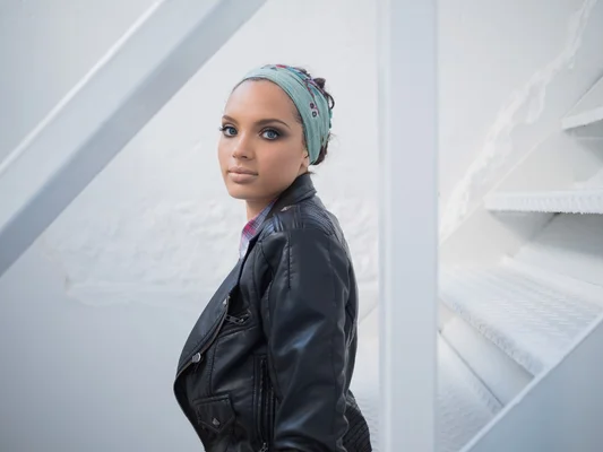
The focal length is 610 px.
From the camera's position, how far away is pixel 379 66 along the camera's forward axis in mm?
494

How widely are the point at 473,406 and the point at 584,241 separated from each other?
0.47m

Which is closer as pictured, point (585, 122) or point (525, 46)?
point (585, 122)

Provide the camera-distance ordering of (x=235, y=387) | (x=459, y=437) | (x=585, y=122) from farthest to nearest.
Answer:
(x=585, y=122) > (x=459, y=437) > (x=235, y=387)

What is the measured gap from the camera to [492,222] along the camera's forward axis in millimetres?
1583

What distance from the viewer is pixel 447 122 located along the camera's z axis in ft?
5.93

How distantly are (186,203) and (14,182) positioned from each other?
3.79ft

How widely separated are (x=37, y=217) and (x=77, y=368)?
1.28m

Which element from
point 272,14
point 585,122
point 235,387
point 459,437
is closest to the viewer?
point 235,387

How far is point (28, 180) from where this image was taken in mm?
581

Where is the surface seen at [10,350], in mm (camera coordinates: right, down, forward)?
(-825, 355, 1736)

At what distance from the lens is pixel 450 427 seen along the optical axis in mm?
1092

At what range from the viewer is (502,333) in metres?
1.04

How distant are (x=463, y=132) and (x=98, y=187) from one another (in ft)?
3.47

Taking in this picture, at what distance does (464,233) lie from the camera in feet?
5.25

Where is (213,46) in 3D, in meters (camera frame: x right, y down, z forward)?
(-0.09, -0.18, 0.63)

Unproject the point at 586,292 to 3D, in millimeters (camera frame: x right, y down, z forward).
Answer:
(564, 131, 1221)

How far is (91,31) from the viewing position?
164 cm

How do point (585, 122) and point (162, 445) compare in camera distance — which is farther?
point (162, 445)

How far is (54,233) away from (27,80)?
42 centimetres

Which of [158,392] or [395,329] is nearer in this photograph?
[395,329]

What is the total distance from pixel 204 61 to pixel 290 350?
308 millimetres

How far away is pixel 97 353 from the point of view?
1754 millimetres
